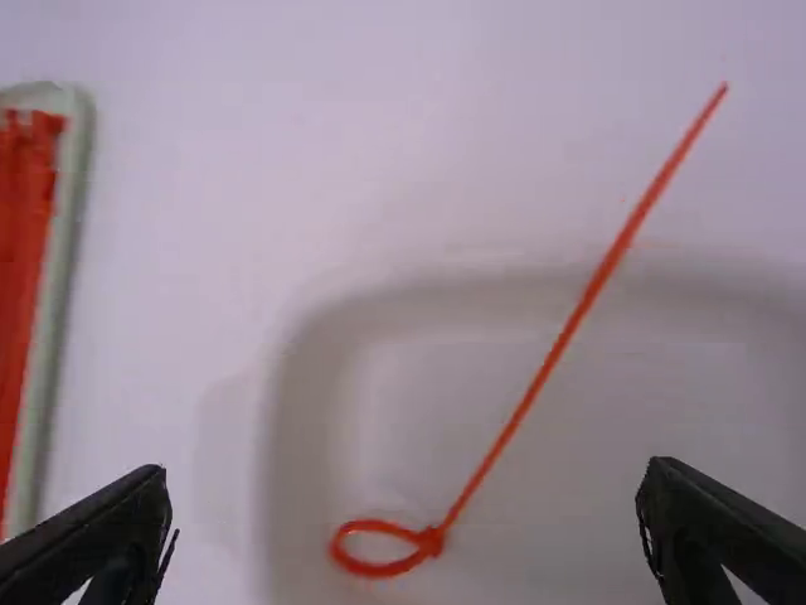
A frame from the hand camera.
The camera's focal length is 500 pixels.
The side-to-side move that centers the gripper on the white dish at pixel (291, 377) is 4 centimeters left.
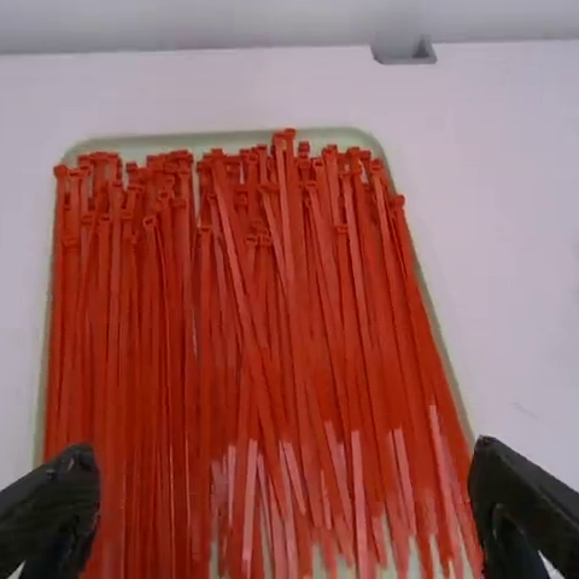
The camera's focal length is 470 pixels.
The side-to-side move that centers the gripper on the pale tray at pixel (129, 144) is 13 centimeters left.
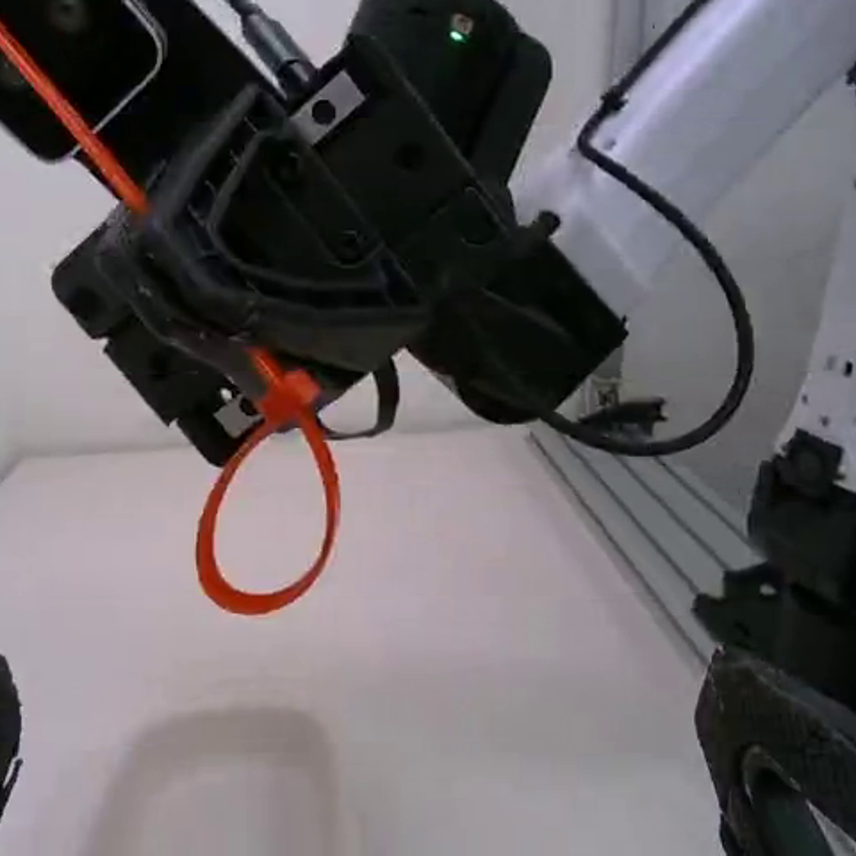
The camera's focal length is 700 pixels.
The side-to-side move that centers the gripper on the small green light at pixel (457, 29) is 3 centimeters right.
